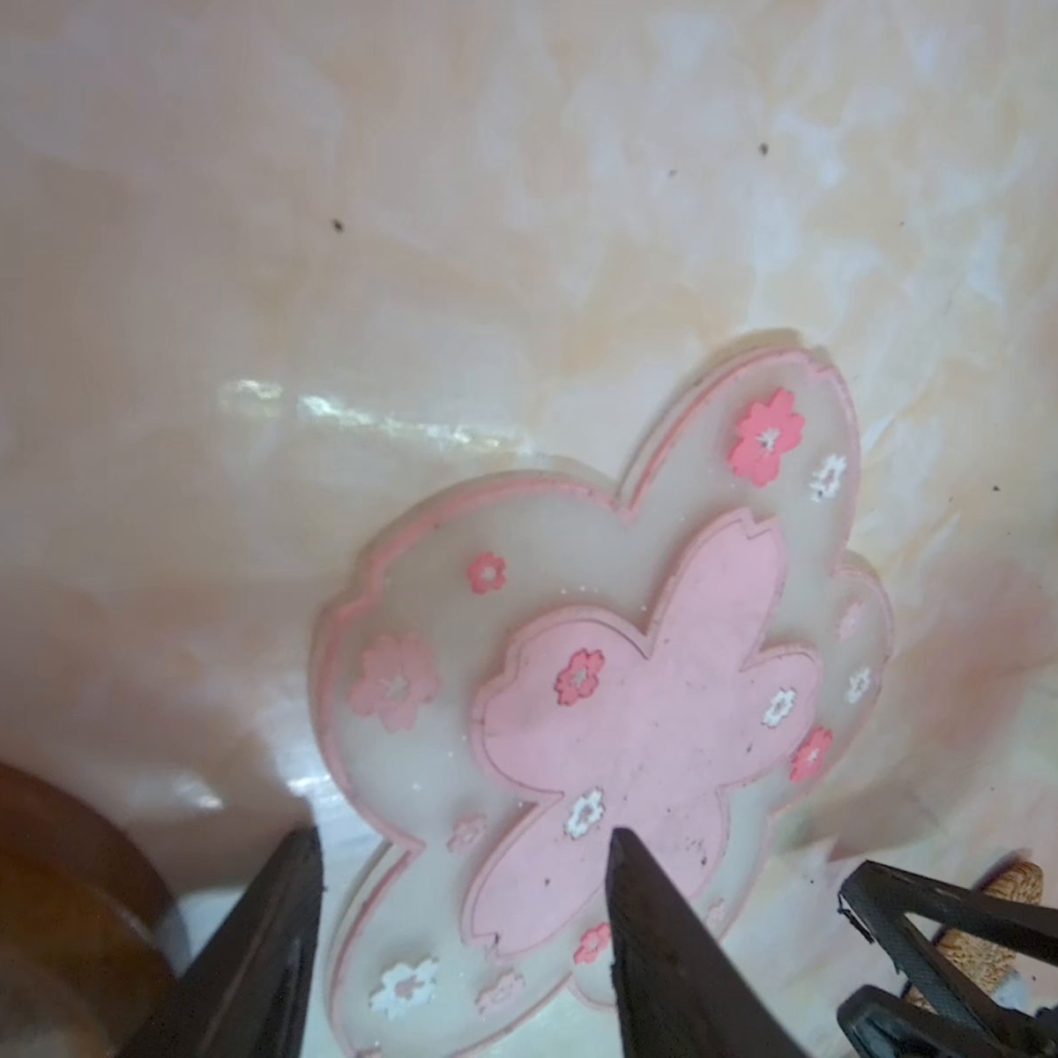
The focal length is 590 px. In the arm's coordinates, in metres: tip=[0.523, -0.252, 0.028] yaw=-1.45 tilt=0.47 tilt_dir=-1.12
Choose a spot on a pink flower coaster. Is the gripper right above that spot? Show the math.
Pink flower coaster: pixel (654, 692)
Spot straight below the gripper: (429, 810)
Offset right in the picture ≈ 0.049 m
Offset up in the picture ≈ 0.008 m
Picture right, in the arm's axes = (cos(yaw), sin(yaw)) = (cos(-1.45), sin(-1.45)) = (0.121, -0.993)
Picture up, in the arm's axes = (-sin(yaw), cos(yaw)) = (0.993, 0.121)
Move = offset right · picture right + offset up · picture up = 0.049 · (0.121, -0.993) + 0.008 · (0.993, 0.121) = (0.014, -0.048) m
New position = tip + move = (0.523, -0.252) + (0.014, -0.048) = (0.537, -0.300) m
Length of the move = √(0.014² + (-0.048)²) = 0.050 m
Lined up (within 0.02 m)? 0.050 ≥ 0.02, so no
